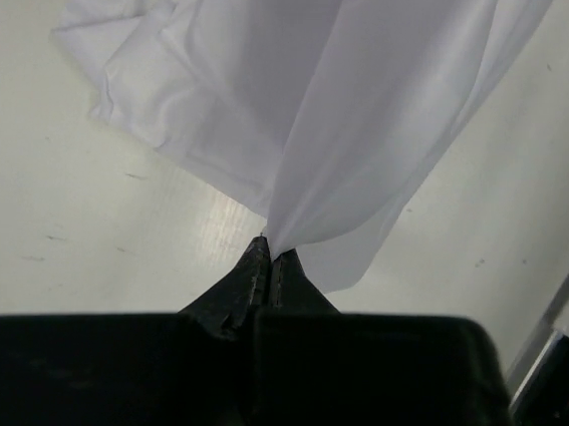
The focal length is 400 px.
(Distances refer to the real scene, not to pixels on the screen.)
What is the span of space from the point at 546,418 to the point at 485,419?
455 millimetres

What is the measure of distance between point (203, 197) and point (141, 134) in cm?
6.5

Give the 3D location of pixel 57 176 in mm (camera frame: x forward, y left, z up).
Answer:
(302, 174, 28)

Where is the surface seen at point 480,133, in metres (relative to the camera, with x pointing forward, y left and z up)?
(0.306, -0.154, 0.062)

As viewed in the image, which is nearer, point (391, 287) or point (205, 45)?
point (205, 45)

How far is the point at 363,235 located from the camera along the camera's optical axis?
0.328 meters

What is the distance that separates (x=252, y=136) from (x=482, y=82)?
0.175m

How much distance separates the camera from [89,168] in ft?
0.988

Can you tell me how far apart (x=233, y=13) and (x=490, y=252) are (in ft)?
0.930

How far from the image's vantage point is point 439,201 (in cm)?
32.2

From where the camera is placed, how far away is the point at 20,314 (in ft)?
1.108

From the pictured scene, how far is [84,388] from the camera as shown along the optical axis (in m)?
0.031

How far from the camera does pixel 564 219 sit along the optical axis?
0.332 meters

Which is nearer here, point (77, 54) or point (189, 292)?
point (77, 54)

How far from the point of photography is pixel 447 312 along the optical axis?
0.356 m

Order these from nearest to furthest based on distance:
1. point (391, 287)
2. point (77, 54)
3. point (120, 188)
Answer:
point (77, 54), point (120, 188), point (391, 287)

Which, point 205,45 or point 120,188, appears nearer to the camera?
point 205,45

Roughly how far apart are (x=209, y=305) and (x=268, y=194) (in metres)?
0.229

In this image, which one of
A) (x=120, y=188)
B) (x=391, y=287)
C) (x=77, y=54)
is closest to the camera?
(x=77, y=54)

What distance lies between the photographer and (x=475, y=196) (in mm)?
322

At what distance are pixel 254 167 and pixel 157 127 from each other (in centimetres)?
7.8

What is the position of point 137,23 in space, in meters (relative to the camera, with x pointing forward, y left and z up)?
(0.268, 0.100, 0.130)

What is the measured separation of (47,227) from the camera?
1.033 ft
